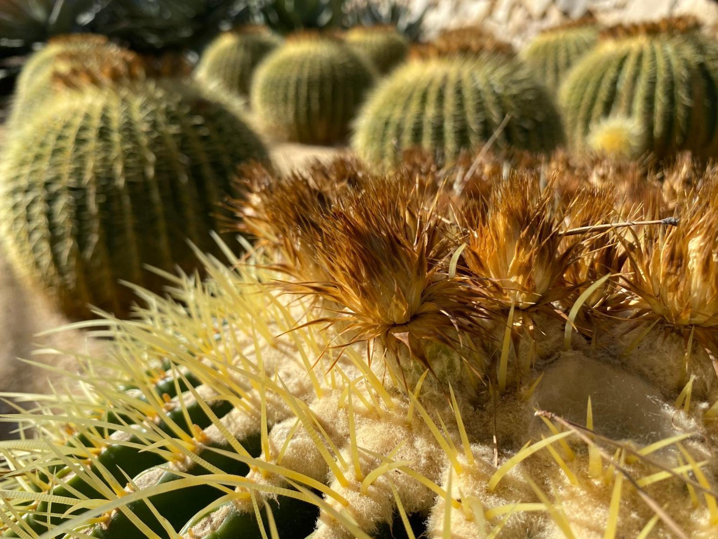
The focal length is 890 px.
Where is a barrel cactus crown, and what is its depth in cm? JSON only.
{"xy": [456, 110], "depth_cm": 200.6}
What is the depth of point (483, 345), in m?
0.845
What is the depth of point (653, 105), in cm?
237.1
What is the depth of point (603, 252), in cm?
85.0
